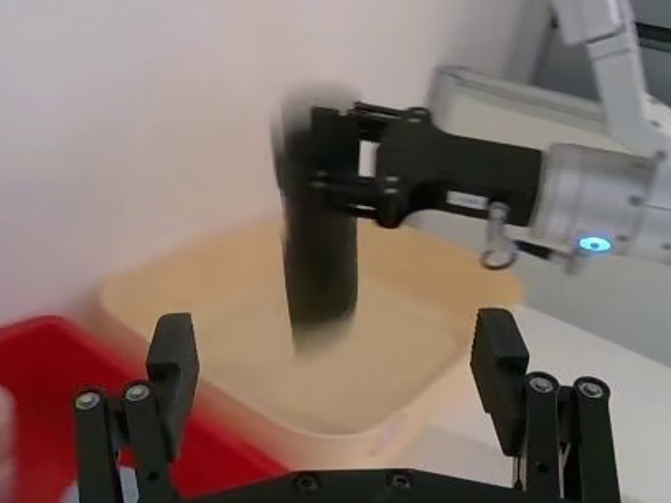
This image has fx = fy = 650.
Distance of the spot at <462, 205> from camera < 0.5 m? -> Yes.
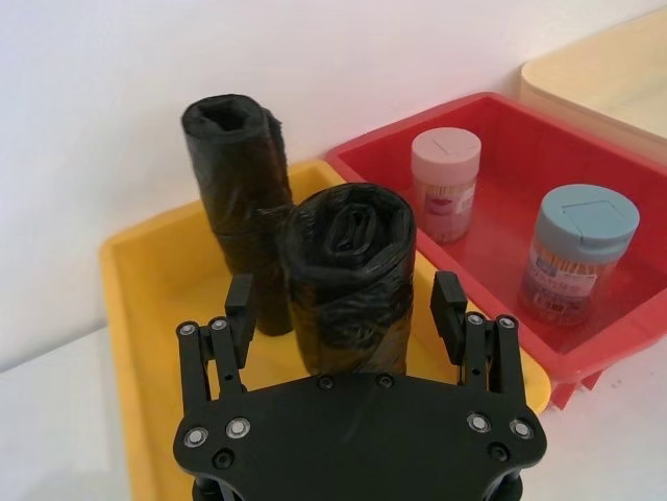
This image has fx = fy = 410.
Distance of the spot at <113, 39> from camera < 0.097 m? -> No.
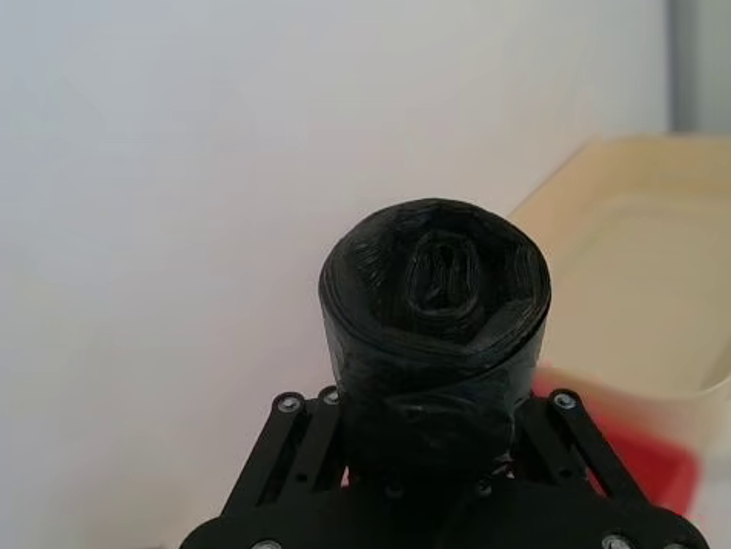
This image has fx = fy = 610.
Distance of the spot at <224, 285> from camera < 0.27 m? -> No.
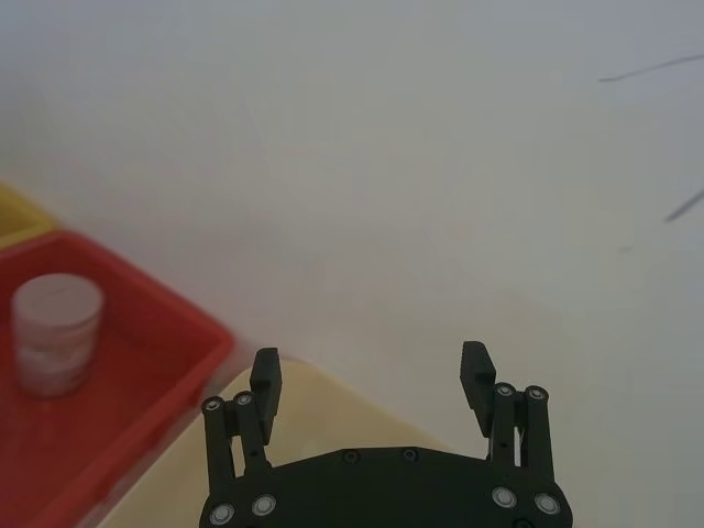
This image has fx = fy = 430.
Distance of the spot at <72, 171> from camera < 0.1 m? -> No.
